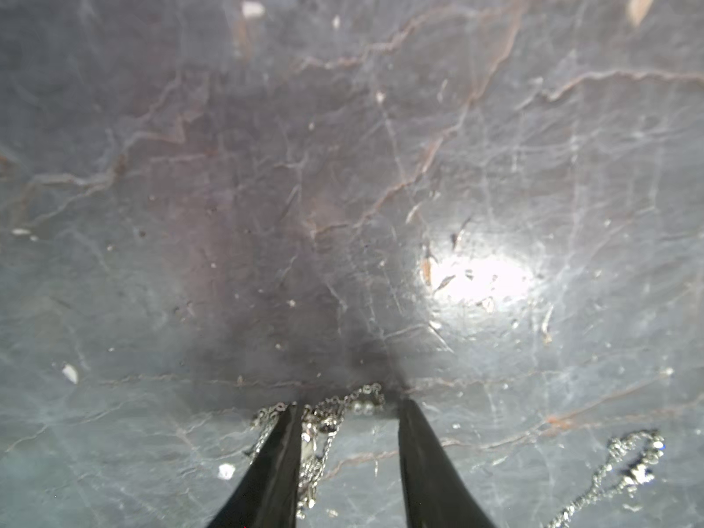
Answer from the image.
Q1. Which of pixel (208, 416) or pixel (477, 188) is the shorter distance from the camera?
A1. Pixel (477, 188) is closer.

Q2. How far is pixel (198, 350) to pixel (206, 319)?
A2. About 1.1 cm, straight-line.

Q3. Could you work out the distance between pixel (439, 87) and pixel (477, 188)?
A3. They're about 2.3 cm apart.

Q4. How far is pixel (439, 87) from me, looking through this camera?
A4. It's roughly 6.2 cm from the lens.

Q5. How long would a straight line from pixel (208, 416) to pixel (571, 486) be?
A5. It comes to 13.9 cm.

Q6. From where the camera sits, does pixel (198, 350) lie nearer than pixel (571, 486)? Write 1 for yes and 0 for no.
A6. 1

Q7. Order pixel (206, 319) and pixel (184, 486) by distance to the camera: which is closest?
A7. It looks like pixel (206, 319) is nearer.

